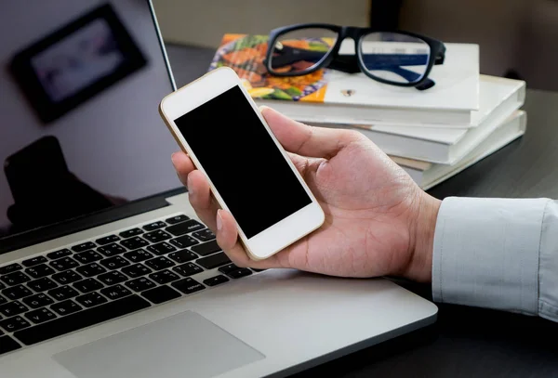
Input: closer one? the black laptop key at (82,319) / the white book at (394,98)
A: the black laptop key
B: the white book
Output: A: the black laptop key
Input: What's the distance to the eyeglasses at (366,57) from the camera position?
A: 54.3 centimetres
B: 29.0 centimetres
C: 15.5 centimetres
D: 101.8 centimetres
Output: D: 101.8 centimetres
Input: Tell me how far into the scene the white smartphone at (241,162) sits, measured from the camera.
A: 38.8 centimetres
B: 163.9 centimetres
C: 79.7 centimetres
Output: C: 79.7 centimetres
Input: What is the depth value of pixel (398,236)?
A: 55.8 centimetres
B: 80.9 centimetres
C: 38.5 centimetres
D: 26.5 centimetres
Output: B: 80.9 centimetres
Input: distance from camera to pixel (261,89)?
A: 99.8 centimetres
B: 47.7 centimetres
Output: A: 99.8 centimetres
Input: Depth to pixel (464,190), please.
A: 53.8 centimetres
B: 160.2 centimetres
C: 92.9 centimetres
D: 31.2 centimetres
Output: C: 92.9 centimetres
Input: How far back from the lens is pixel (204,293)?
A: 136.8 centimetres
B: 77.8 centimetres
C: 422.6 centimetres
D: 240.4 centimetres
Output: B: 77.8 centimetres
